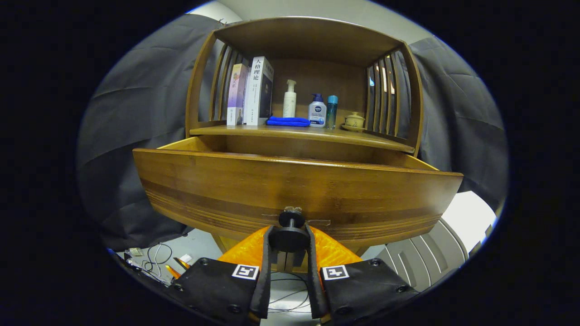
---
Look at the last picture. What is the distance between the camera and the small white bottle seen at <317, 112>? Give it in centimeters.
46.8
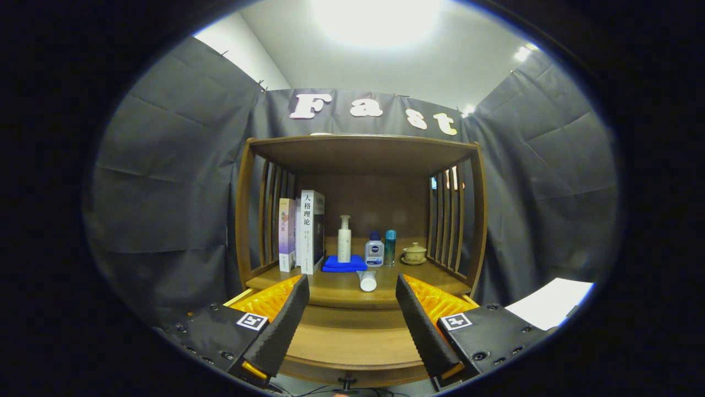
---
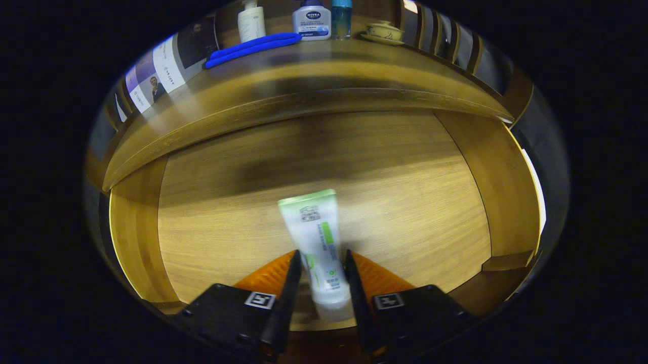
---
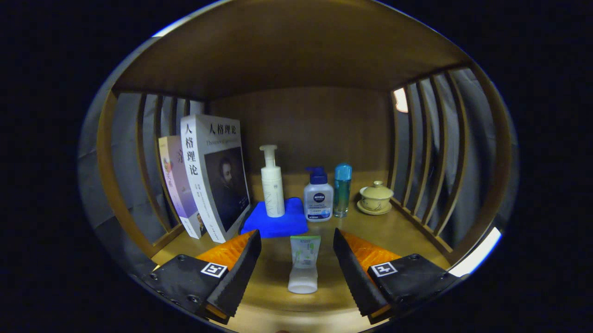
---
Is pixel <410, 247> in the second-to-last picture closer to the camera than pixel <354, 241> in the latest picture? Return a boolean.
False
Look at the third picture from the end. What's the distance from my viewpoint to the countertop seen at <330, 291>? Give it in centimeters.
36.3
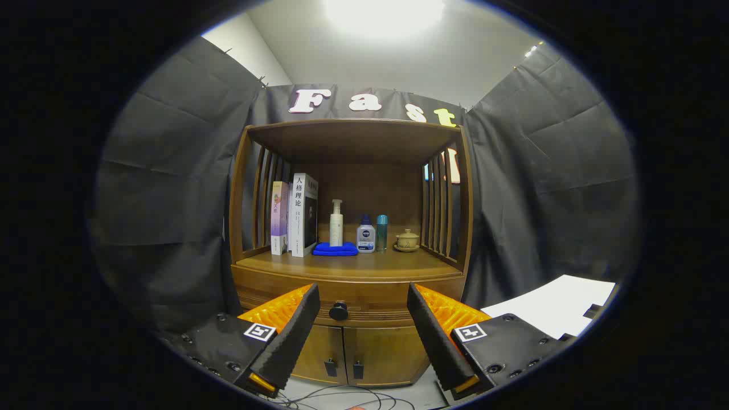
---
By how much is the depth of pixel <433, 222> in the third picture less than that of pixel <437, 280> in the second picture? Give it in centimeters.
27.2
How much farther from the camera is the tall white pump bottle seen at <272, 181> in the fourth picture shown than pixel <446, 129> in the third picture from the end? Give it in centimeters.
11.0
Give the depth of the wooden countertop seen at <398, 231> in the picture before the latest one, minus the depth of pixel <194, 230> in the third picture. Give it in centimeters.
10.9
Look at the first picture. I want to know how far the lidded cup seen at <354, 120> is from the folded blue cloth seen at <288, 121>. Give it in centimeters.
24.2
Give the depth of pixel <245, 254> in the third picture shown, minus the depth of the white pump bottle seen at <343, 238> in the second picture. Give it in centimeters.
-44.1
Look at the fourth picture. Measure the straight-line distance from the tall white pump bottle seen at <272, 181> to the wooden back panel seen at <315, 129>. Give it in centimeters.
18.6
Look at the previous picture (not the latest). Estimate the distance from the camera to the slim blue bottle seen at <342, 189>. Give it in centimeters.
31.5
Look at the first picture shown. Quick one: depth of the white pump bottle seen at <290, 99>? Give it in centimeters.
46.5
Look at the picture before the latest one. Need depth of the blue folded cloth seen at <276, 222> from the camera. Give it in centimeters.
28.9
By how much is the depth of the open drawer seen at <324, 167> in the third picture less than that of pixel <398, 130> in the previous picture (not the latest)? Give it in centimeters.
15.6
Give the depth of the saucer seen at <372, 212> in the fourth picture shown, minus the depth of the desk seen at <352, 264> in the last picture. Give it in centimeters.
-13.9
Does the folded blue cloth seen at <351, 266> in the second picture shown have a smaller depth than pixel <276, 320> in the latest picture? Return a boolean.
False
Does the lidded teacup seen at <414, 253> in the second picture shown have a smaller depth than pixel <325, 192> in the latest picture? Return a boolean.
True
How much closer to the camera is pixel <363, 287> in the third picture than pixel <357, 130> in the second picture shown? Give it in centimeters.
100.9
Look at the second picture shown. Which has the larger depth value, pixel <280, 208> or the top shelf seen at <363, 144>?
pixel <280, 208>
